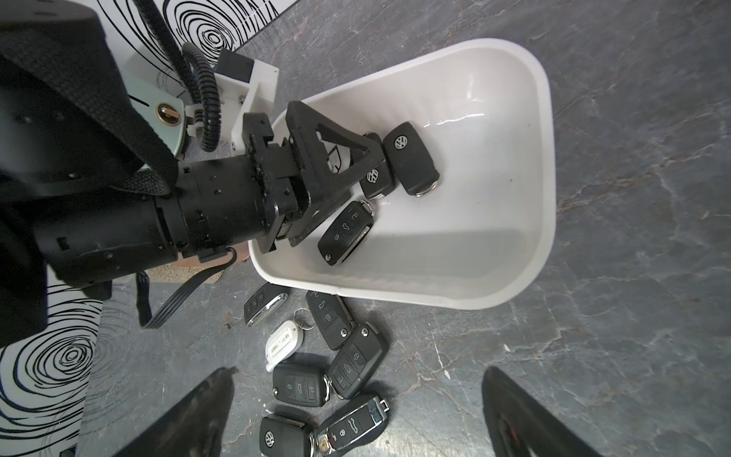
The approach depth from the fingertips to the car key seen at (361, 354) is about 3.6 inches.
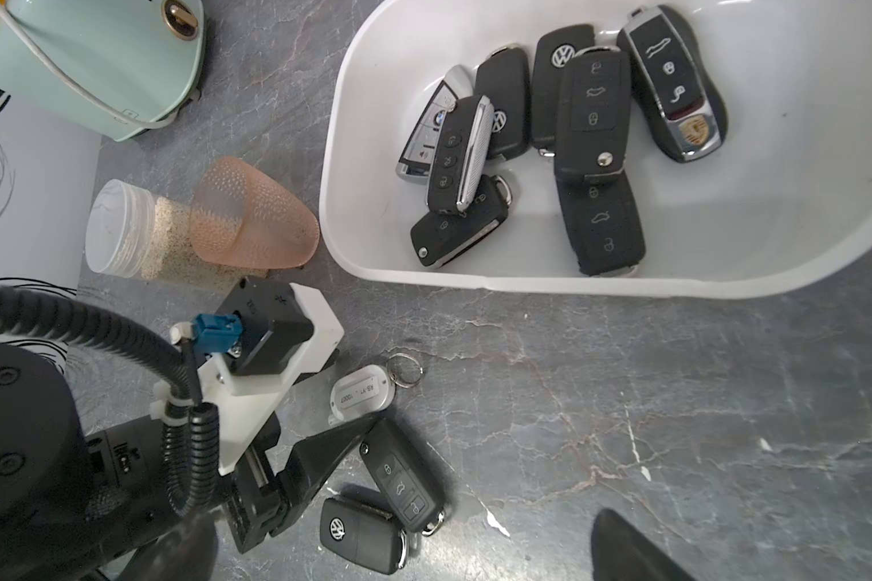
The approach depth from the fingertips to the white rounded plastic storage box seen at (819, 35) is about 5.5 inches.
